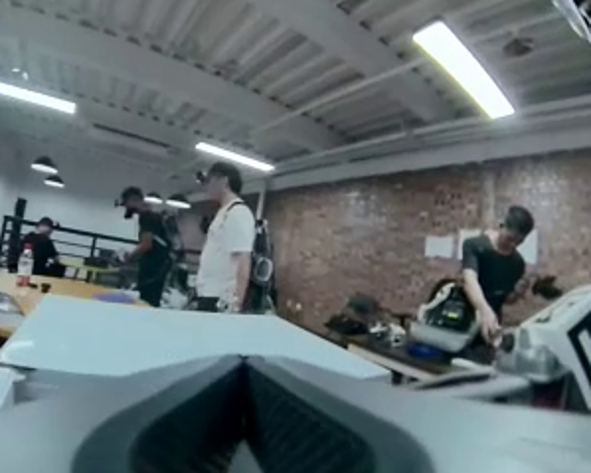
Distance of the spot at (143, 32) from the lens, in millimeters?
approx. 2136 mm
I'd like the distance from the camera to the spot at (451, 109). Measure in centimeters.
approx. 303.3 cm
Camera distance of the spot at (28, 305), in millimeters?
approx. 873 mm
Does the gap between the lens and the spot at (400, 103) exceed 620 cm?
no
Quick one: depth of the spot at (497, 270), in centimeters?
approx. 172.9 cm
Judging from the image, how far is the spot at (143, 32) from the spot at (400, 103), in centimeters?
approx. 274.1 cm
